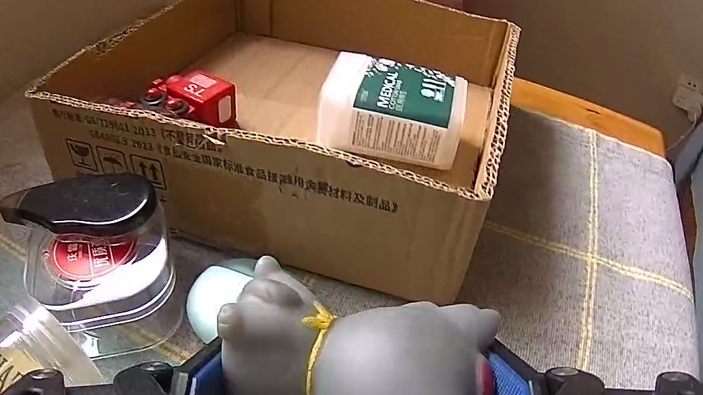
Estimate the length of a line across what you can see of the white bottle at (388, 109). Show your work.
Physical size ≈ 8.2 cm
Edges: (320, 95), (461, 125)
Apparent size = √((461 - 320)² + (125 - 95)²) = 144 px
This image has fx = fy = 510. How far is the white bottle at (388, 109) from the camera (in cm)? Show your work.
Distance from the camera = focal length × physical size / apparent size = 510 × 8.2 / 144 = 29.0 cm
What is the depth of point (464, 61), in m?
0.411
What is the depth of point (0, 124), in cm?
34.3
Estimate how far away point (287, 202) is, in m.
0.231
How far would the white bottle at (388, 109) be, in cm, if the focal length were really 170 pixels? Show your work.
Distance from the camera = focal length × physical size / apparent size = 170 × 8.2 / 144 = 9.7 cm
